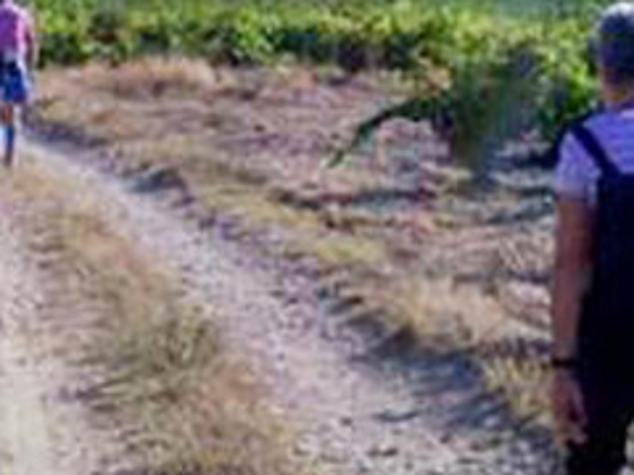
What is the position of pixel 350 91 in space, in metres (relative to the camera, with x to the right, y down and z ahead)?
(0.46, -2.03, 29.26)

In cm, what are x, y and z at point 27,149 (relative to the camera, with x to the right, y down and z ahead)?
(-293, -90, 2184)

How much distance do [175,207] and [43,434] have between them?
7.62 metres

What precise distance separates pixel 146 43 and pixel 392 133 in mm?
19036

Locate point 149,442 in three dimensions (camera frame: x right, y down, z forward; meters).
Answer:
(-0.69, 0.85, 8.87)

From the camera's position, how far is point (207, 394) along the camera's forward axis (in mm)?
9574

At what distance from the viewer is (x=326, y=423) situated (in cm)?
951

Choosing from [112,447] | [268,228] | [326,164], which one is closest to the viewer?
[112,447]

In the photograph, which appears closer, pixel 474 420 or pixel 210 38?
pixel 474 420

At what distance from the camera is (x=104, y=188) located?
1824cm

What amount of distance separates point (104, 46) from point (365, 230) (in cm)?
2536

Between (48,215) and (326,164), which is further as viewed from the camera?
(326,164)

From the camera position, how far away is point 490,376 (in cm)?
984

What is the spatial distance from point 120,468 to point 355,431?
4.02 feet

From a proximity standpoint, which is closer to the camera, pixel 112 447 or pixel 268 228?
pixel 112 447

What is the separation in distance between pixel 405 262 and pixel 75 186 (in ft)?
17.3

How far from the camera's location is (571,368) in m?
5.45

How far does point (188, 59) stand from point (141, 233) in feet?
64.5

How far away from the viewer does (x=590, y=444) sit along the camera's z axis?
5.55 meters

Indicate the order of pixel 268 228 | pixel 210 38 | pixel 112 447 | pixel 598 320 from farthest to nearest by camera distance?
pixel 210 38
pixel 268 228
pixel 112 447
pixel 598 320

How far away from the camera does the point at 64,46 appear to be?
128 ft

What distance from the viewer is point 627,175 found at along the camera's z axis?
5.24 m

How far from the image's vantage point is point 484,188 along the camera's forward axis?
17.8m
